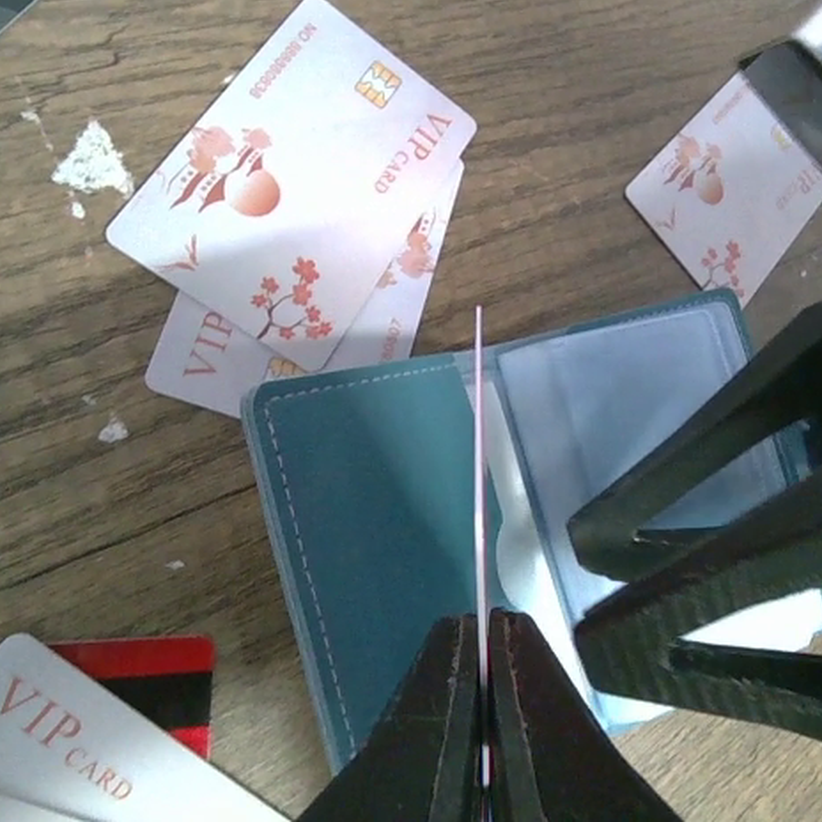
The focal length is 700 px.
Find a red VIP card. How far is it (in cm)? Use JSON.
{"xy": [160, 675], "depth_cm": 13.8}
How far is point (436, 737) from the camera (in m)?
0.061
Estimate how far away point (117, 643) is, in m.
0.136
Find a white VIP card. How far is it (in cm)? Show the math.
Position in the image: (282, 206)
Edge pixels: (205, 114), (401, 245)
Size in the image = sqrt((401 - 205)^2 + (245 - 114)^2) = 236 px
Real size: about 5.4 cm
Depth = focal length * real size / size in the image = 700 * 5.4 / 236 = 16.0 cm
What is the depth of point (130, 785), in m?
0.132
